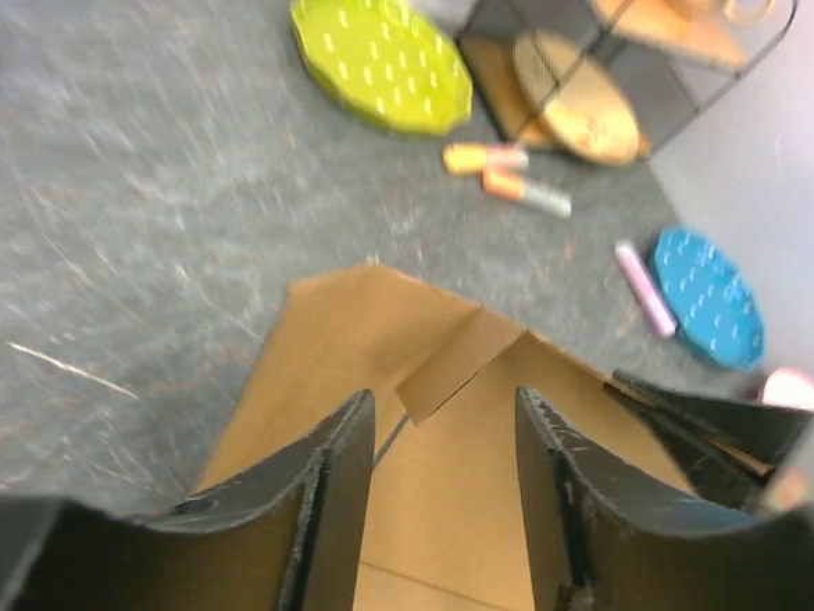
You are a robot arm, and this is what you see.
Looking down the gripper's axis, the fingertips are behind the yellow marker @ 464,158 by 0.400 metres.
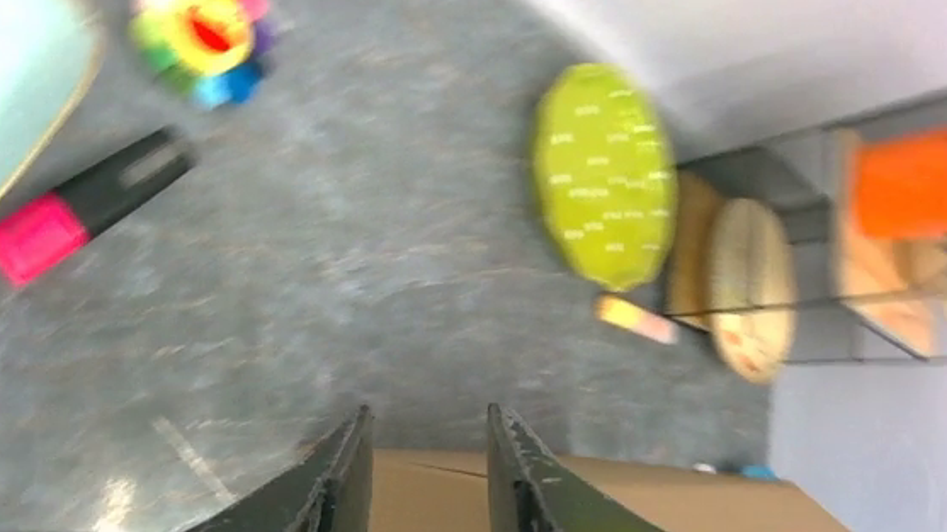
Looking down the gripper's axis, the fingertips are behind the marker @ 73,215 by 0.153 metres.
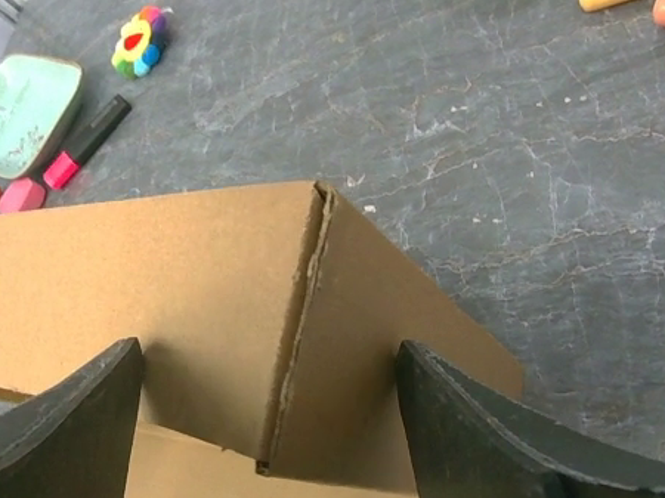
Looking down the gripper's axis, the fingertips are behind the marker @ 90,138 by 0.356 metres.
